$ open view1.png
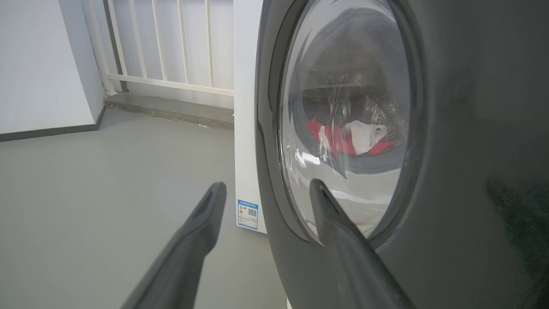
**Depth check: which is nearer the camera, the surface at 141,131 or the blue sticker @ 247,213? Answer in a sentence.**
The blue sticker @ 247,213 is in front.

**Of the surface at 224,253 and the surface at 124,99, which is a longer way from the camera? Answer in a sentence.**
I'd go with the surface at 124,99.

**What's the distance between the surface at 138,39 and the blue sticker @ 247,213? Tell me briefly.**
1.169 m or so.

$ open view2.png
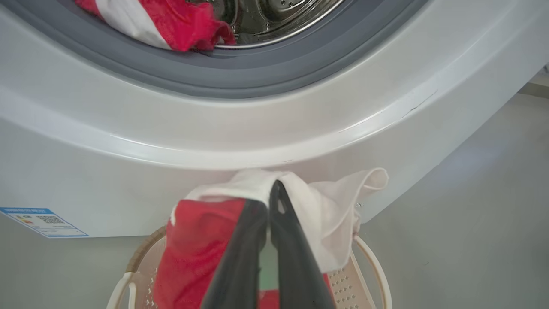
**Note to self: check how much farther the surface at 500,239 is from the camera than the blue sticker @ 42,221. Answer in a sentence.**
Depth difference is 0.201 m.

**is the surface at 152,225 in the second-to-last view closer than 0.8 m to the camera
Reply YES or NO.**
YES

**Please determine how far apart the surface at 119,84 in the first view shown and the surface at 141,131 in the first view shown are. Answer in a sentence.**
They're about 0.396 m apart.

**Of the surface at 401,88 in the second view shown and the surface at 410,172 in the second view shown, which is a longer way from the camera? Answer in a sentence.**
I think the surface at 410,172 in the second view shown.

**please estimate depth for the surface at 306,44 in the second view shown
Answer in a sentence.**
I'd estimate 0.187 m.

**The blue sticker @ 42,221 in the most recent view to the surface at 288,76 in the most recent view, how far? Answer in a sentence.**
They're about 0.374 m apart.

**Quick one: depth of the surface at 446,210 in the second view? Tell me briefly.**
About 0.500 m from the camera.

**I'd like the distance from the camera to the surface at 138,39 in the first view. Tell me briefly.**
Close to 1.125 m.

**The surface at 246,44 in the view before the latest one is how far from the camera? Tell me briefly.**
0.405 m.

